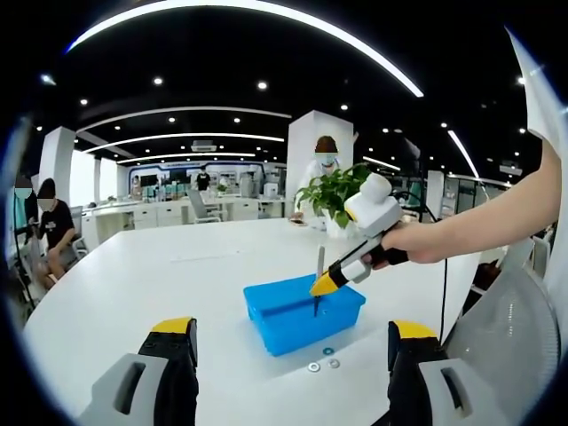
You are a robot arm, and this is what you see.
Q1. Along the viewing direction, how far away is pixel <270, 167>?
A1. Close to 4.853 meters.

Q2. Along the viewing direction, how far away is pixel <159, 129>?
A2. Close to 3.038 meters.

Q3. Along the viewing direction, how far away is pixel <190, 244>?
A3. Close to 0.653 meters.

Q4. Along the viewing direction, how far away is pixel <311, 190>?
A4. Close to 0.811 meters.

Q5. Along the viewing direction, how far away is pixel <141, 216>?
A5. Close to 1.872 meters.

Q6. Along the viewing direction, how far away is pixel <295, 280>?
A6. Close to 0.338 meters.

